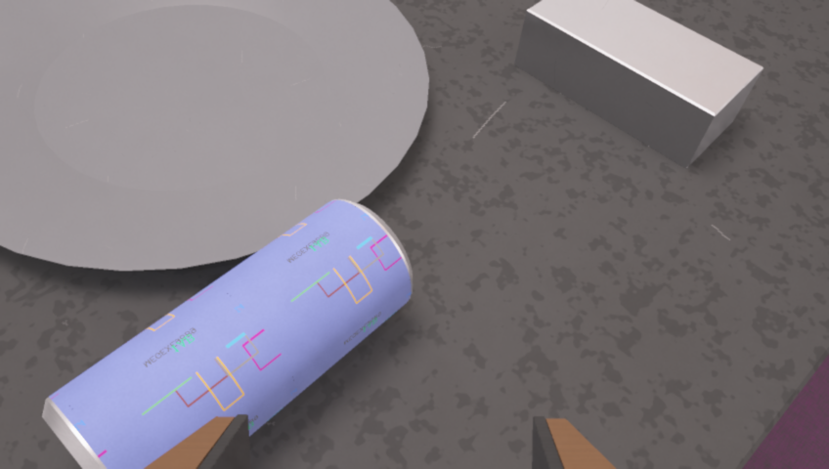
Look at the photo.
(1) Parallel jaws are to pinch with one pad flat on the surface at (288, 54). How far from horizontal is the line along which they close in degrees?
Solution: Approximately 90°
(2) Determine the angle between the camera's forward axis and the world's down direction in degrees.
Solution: Approximately 39°
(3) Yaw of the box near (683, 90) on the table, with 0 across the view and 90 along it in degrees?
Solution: Approximately 43°
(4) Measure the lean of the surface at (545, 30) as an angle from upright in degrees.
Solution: Approximately 0°
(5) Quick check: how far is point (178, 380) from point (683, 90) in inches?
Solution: Approximately 11.0 inches
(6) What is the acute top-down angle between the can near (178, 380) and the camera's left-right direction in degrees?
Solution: Approximately 47°
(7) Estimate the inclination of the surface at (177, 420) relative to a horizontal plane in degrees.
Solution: Approximately 39°
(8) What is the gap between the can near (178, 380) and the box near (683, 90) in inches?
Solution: Approximately 6.8 inches
